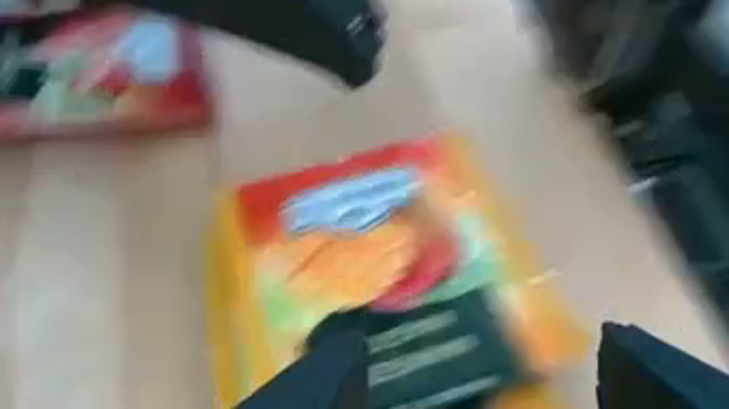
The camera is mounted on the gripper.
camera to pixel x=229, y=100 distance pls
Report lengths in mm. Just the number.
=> 214
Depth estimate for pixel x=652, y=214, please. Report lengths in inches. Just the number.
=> 7.1
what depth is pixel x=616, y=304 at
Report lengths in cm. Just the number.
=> 16.5
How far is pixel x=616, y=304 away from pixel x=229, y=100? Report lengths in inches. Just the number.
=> 5.0
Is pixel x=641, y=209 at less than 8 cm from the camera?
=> no
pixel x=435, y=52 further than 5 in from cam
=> yes
